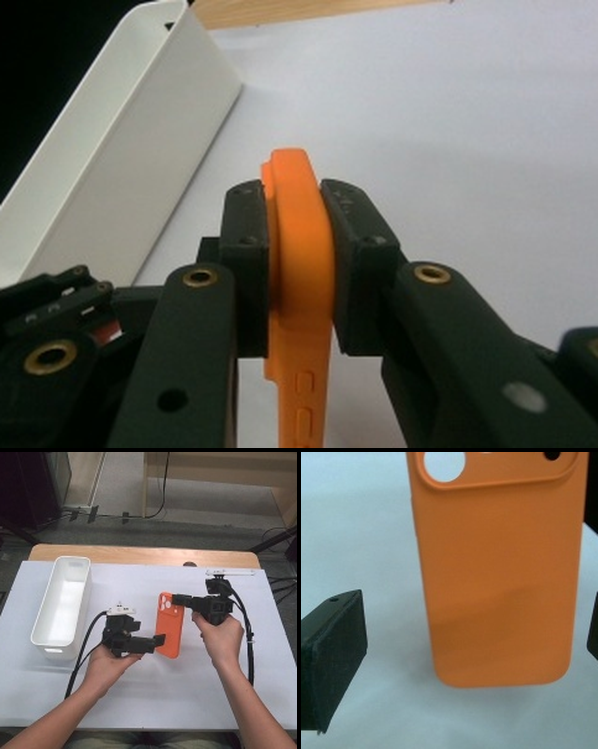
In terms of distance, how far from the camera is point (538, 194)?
22.6 cm

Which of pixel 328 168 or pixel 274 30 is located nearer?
pixel 328 168

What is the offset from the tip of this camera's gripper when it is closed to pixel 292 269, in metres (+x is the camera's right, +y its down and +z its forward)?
(0.000, 0.003, -0.027)

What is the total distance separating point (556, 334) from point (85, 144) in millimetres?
380

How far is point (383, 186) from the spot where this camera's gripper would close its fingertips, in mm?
172

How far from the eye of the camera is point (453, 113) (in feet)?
0.89

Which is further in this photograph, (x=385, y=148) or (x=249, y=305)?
(x=385, y=148)

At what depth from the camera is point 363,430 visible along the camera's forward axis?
21.5 centimetres

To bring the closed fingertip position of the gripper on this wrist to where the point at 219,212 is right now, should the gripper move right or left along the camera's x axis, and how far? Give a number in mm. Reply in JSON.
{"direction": "left", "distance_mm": 65}

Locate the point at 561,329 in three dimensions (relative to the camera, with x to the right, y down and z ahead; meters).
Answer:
(0.120, 0.048, 0.196)

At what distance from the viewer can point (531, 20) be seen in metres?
0.28

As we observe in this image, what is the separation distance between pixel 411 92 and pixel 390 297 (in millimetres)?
249

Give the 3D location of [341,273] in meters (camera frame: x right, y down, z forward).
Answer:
(0.008, 0.010, 0.085)

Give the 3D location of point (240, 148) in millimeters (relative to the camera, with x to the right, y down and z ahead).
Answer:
(-53, -67, 357)

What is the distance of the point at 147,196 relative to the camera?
329 mm

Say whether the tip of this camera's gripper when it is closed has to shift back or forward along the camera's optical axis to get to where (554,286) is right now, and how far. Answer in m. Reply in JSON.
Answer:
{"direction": "forward", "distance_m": 0.092}

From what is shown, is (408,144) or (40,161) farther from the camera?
(40,161)

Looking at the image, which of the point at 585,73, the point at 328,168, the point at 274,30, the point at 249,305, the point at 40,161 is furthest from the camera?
the point at 274,30

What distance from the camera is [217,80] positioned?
14.07 inches

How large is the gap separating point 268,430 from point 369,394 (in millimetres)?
65

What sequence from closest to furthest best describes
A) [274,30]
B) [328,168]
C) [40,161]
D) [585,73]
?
[585,73] < [328,168] < [40,161] < [274,30]

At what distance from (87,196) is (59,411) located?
0.28 meters

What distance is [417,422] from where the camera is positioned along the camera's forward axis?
0.230 ft

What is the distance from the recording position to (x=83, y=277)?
0.650 feet

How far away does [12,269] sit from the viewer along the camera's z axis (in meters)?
0.34

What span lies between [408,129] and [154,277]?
0.760ft

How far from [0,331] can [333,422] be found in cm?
17.1
